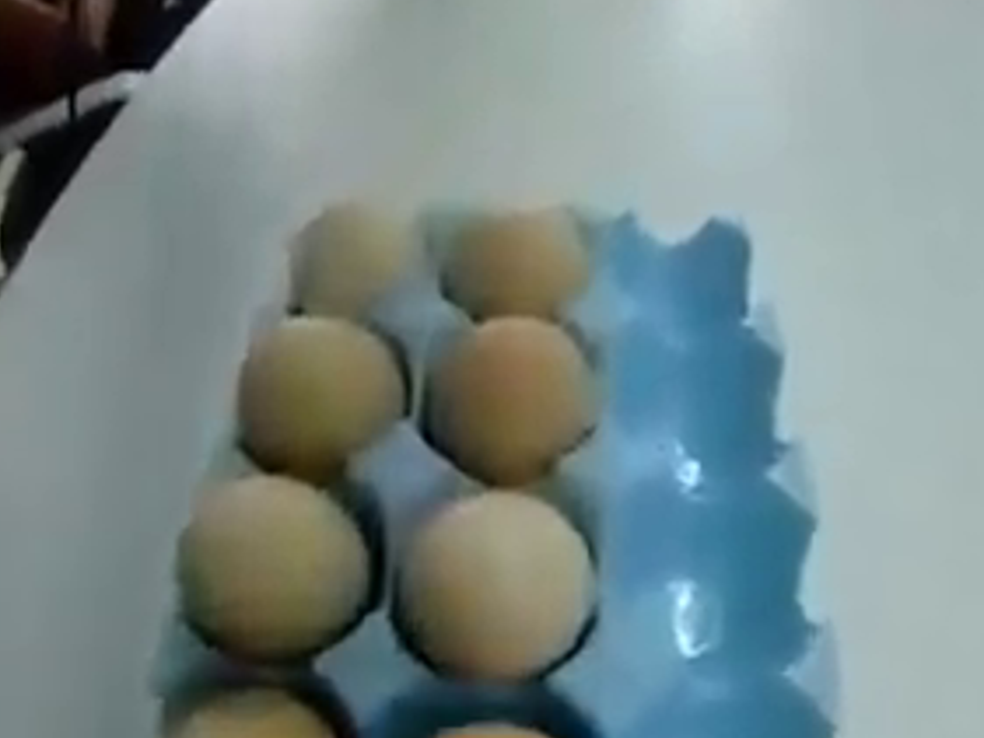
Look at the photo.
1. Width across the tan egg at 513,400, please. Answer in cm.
roughly 3.8 centimeters
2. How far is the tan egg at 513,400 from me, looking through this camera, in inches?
Around 6.3 inches.
